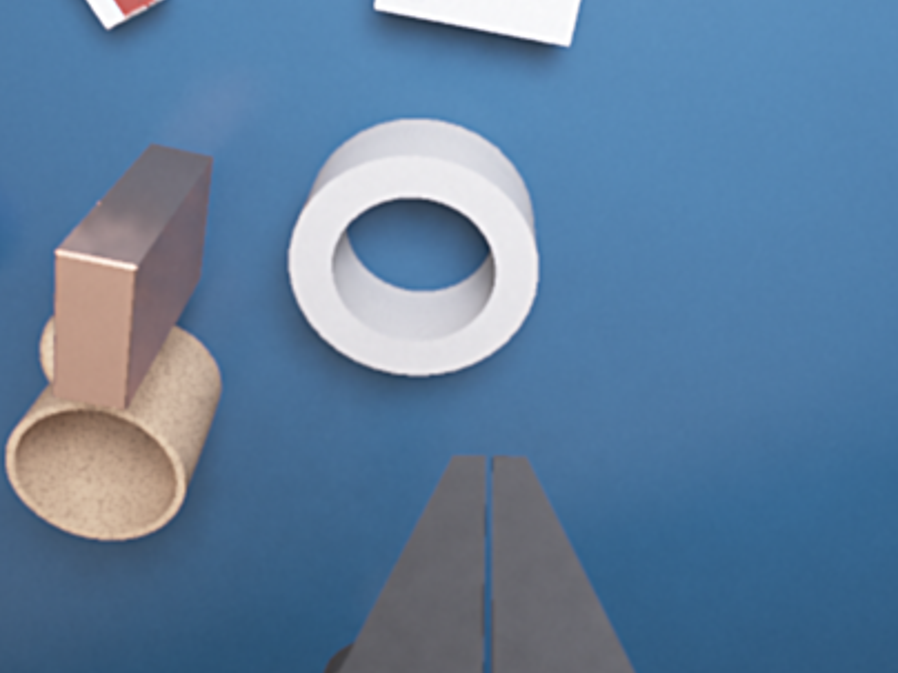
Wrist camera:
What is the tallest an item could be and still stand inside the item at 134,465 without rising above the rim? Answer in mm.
77 millimetres
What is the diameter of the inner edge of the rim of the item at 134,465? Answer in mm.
76 millimetres
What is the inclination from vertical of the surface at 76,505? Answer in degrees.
1°
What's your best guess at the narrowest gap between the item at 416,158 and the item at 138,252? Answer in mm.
48 millimetres
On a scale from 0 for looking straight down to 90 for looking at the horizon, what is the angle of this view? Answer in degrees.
32°
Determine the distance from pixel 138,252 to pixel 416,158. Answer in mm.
119 millimetres
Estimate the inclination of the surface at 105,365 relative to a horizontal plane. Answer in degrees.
0°
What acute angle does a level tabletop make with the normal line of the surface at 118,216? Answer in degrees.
0°
